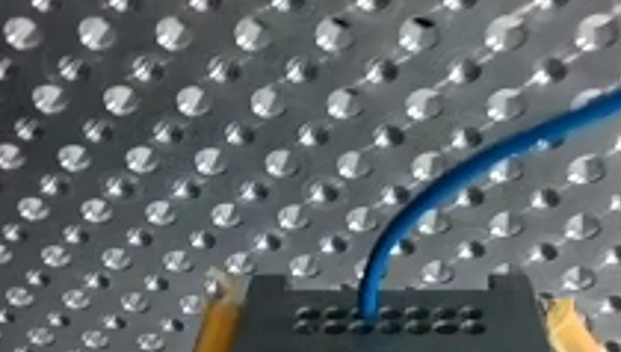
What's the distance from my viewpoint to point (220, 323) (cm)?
roughly 13 cm

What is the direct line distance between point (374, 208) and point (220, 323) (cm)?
roughly 12 cm

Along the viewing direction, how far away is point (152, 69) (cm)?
roughly 23 cm

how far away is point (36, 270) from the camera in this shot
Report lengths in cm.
roughly 29 cm

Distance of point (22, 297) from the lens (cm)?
roughly 31 cm

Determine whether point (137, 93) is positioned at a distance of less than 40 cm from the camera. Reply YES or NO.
YES

